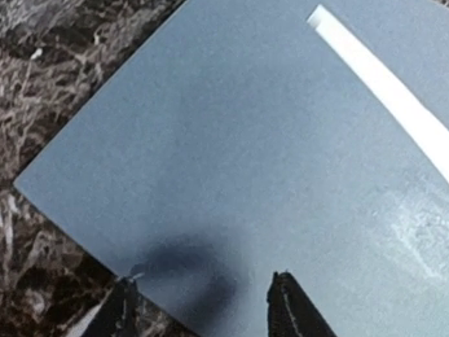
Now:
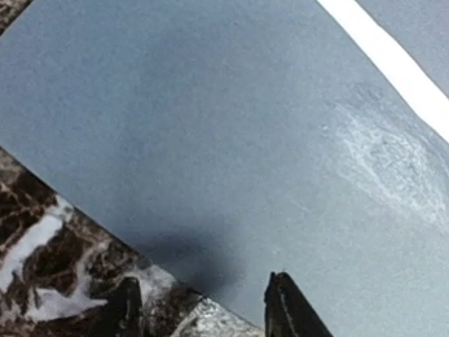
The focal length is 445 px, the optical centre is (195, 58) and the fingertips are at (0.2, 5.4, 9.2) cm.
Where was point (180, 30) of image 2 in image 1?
[241, 122]
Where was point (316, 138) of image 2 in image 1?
[365, 223]
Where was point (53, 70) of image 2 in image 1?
[119, 161]
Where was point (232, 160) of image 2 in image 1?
[287, 247]
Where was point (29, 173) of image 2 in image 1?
[91, 257]
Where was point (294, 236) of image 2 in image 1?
[340, 315]
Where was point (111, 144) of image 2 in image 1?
[173, 233]
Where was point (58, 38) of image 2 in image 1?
[124, 129]
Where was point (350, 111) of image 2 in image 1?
[398, 196]
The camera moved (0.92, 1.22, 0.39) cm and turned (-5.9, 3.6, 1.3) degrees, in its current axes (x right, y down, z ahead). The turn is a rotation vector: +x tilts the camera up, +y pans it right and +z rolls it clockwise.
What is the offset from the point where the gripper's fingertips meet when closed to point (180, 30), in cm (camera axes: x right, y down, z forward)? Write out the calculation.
Same point in image 1: (241, 122)
Lens distortion: small
Corrected for the turn = (241, 122) rotated by (5.9, -3.6, -1.3) degrees = (213, 75)
Disparity in y = 75 - 30 = 45 px
Pixels from centre = 75 - 58 = 17 px
Depth = (focal length * move down - pixels from centre * move ahead) / disparity = (445 * 1.22 - 17 * 0.39) / 45 = (542.9 - 6.63) / 45 = 536.27 / 45 = 11.9 cm
Right of the camera = (x - centre x) * depth / focal length = (180 - 195) * 11.9 / 445 = -0.4 cm
Down from the camera = (y - centre y) * depth / focal length = (30 - 58) * 11.9 / 445 = -0.7 cm
Offset = (right, down, depth) - fingertips = (-0.4, -0.7, 11.9) - (0.2, 5.4, 9.2) = (-0.6, -6.1, 2.7) cm
Between the fingers? no
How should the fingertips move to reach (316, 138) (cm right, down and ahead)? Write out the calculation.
Same point in image 1: (365, 223)
Lens distortion: too large to triangulate
Estimated depth: about 13.1 cm
Right of the camera = (x - centre x) * depth / focal length = (316 - 195) * 13.1 / 445 = 3.6 cm
Down from the camera = (y - centre y) * depth / focal length = (138 - 58) * 13.1 / 445 = 2.4 cm
Offset = (right, down, depth) - fingertips = (3.6, 2.4, 13.1) - (0.2, 5.4, 9.2) = (3.4, -3.0, 3.9) cm
Between the fingers? no
